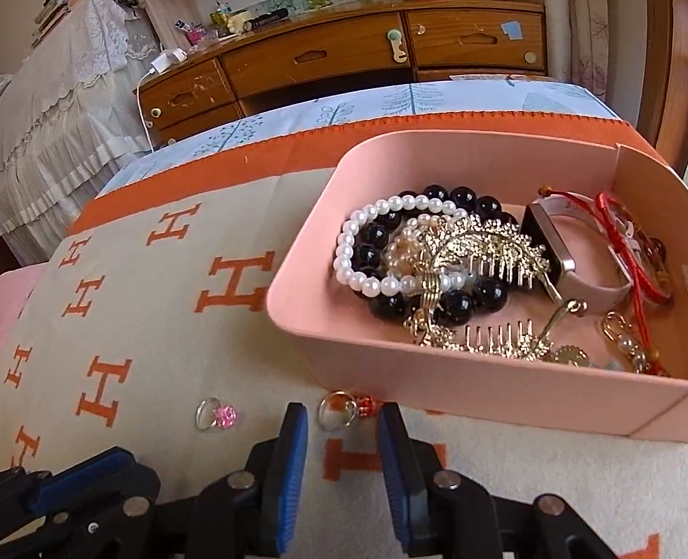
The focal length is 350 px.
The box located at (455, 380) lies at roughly 0.098 m from the camera.
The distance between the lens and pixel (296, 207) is 0.234 m.
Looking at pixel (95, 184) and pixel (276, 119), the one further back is pixel (95, 184).
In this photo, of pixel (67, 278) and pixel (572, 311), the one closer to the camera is pixel (572, 311).
